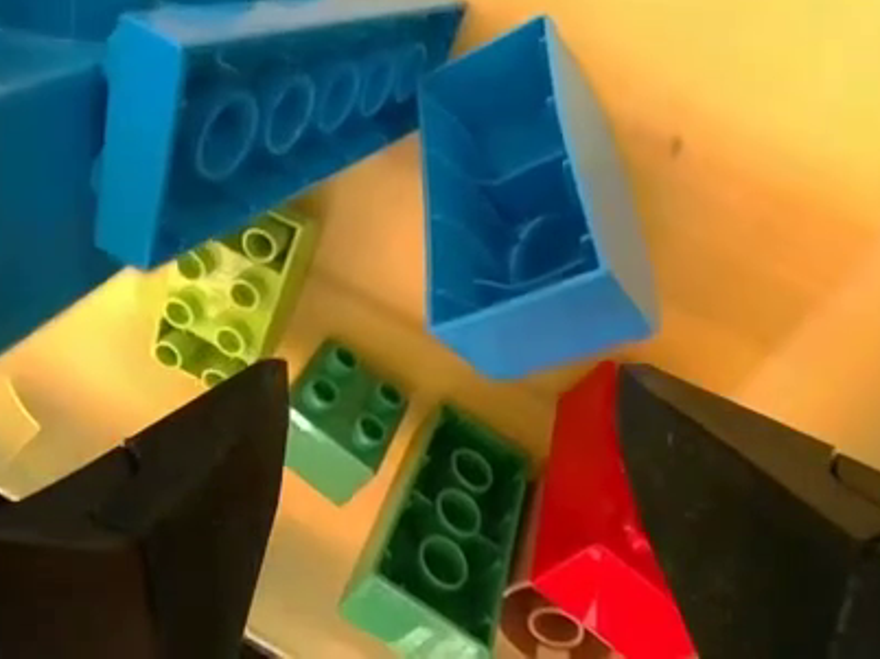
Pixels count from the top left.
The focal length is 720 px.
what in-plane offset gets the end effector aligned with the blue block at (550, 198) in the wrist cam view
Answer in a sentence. Aiming the tool tip at the blue block at (550, 198) without moving forward requires 0.021 m to the right and 0.020 m up.
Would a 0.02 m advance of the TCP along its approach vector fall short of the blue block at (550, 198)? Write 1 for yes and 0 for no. 1
